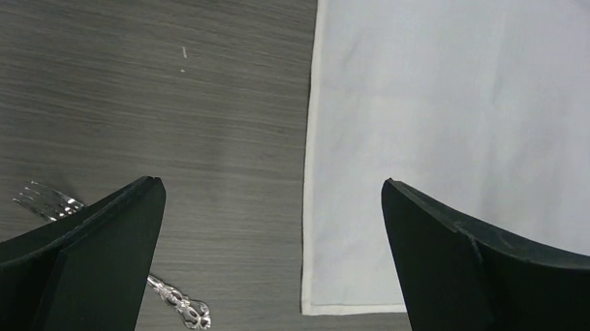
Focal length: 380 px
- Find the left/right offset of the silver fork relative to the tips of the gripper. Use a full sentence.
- The TCP must translate sideways to align with the silver fork, by 19.6 cm left.
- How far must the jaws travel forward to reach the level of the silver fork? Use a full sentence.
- Ignoring sideways offset, the silver fork is ahead of the fingertips along the gripper's pointing direction by 8.3 cm.
